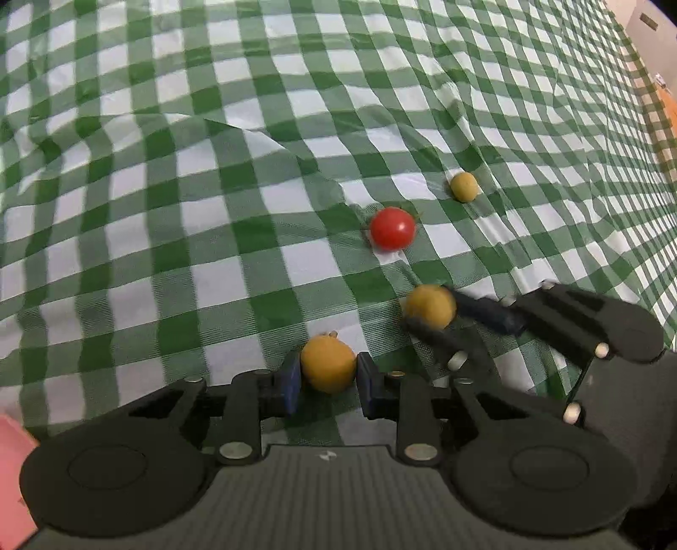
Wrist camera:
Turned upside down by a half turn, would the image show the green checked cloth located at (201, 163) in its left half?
No
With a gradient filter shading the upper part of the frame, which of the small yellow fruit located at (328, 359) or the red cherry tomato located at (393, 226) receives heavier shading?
The red cherry tomato
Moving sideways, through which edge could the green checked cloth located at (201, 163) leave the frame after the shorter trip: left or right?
Left
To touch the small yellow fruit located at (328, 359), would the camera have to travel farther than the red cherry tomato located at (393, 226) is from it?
No
